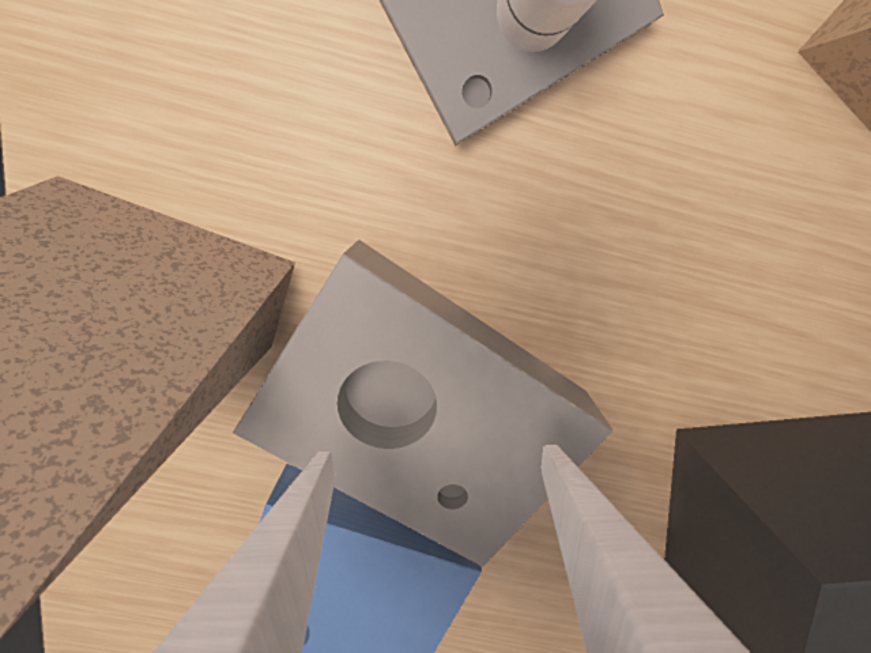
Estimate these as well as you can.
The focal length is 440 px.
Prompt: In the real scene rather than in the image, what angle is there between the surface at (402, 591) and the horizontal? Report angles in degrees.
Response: 0°

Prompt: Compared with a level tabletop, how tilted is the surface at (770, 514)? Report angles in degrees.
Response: 90°

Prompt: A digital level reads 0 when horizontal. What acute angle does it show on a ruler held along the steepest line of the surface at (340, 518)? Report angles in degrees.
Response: 90°

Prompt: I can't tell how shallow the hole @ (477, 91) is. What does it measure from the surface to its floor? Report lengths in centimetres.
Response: 0.5 centimeters

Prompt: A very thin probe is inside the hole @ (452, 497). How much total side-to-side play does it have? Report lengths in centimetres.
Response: 1.1 centimeters

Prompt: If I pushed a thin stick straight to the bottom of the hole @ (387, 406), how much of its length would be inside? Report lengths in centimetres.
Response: 1.4 centimeters

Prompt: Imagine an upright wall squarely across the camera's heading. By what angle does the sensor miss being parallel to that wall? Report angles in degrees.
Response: 70°

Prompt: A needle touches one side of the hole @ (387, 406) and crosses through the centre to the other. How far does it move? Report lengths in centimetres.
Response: 3.3 centimeters

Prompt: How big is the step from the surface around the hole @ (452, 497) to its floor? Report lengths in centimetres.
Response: 0.6 centimeters

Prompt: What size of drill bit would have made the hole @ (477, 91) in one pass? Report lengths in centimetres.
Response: 0.9 centimeters

